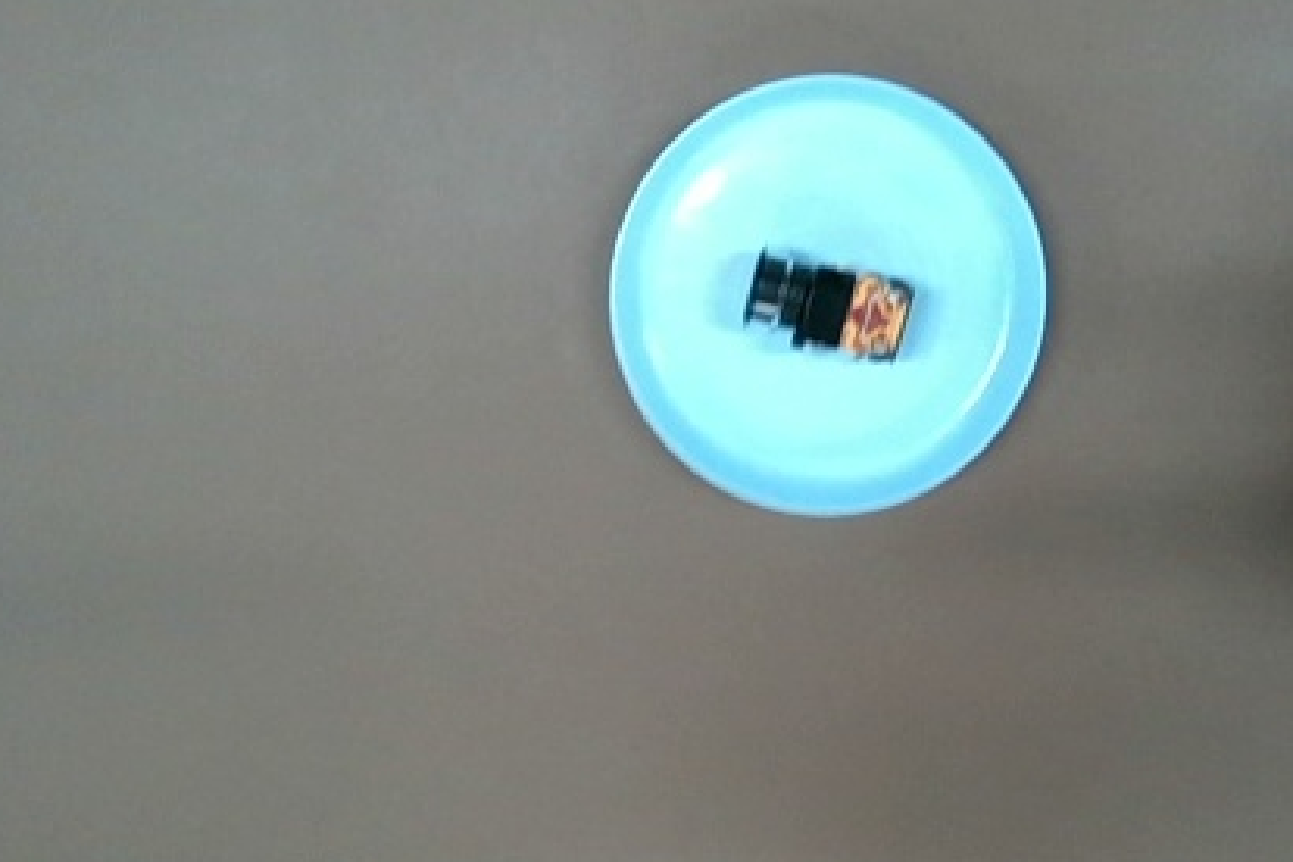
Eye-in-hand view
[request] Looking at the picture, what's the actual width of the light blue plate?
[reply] 185 millimetres.
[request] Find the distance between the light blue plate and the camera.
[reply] 514 millimetres.
